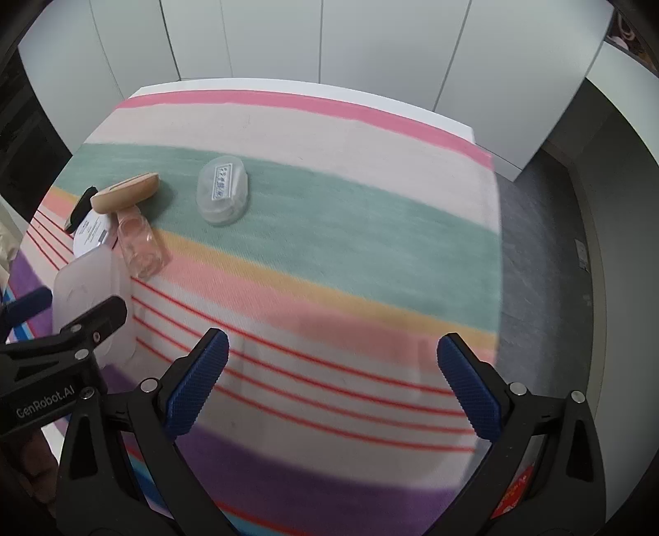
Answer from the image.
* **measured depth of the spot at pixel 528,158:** 27.9 in
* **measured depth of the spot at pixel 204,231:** 6.4 in
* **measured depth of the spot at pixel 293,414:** 4.7 in
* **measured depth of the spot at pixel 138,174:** 7.3 in
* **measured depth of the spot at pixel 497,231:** 6.9 in
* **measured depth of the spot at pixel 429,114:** 9.3 in
